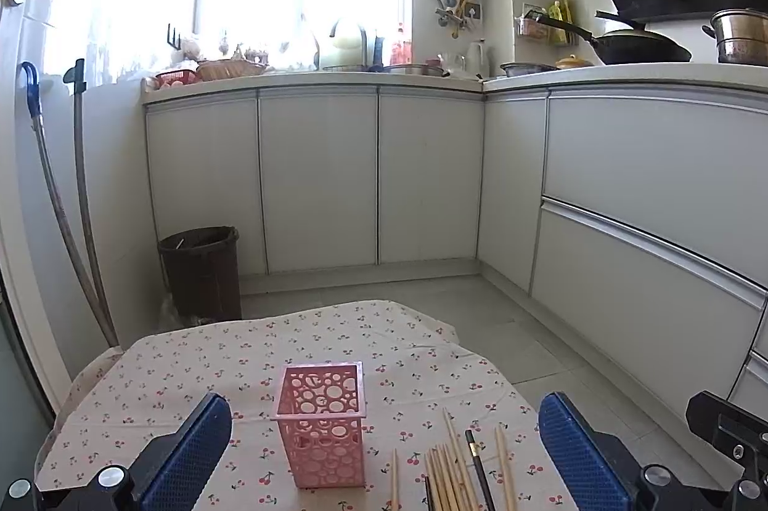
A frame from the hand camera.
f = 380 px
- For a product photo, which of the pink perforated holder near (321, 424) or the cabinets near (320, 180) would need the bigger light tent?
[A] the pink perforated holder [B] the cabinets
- B
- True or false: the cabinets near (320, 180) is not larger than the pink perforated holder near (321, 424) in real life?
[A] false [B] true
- A
